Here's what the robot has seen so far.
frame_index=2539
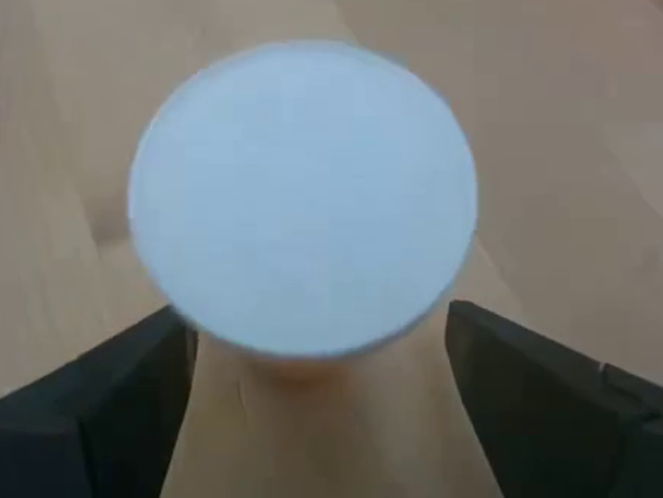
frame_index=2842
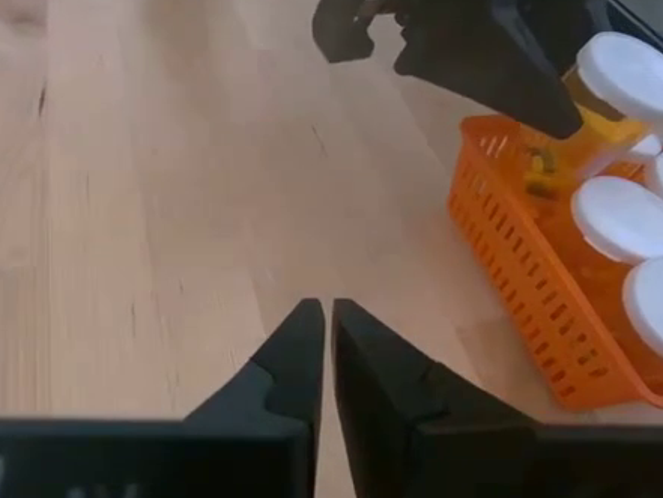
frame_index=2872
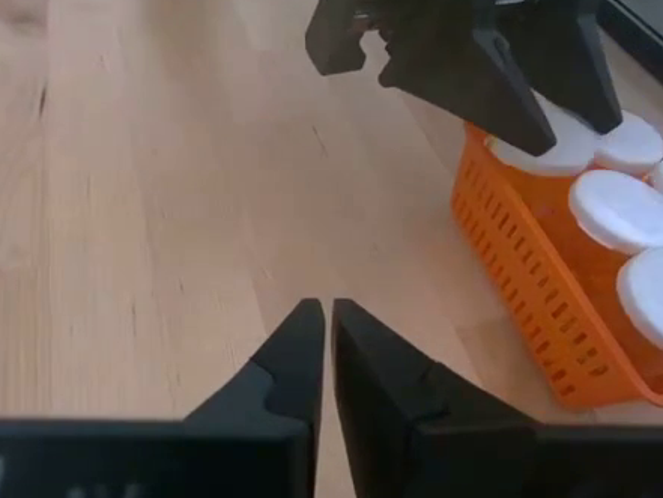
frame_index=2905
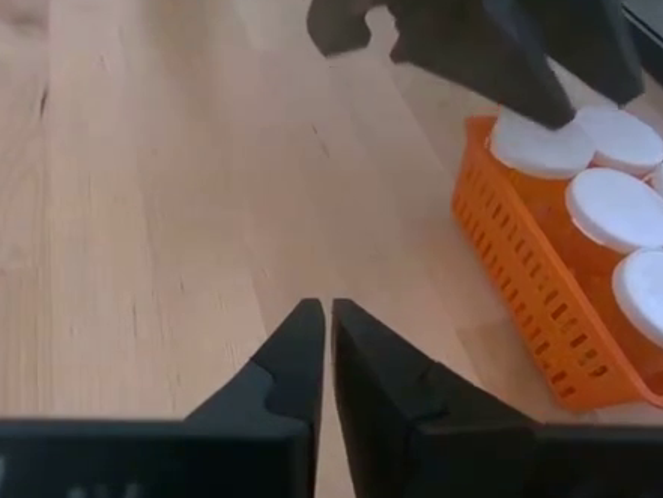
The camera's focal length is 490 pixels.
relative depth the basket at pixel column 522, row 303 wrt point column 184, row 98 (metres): -0.054
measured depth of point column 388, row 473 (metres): 0.072
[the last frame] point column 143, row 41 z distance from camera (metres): 0.331
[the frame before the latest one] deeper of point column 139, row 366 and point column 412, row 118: point column 412, row 118
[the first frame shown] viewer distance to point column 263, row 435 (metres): 0.116
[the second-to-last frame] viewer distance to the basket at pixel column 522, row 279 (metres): 0.245
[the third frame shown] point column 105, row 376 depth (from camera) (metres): 0.196
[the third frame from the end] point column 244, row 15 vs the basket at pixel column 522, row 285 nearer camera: basket at pixel column 522, row 285
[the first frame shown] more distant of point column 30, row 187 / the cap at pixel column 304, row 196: point column 30, row 187
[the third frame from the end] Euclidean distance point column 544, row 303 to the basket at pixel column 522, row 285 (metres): 0.015
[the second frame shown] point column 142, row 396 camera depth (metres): 0.195
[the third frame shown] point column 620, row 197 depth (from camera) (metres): 0.229
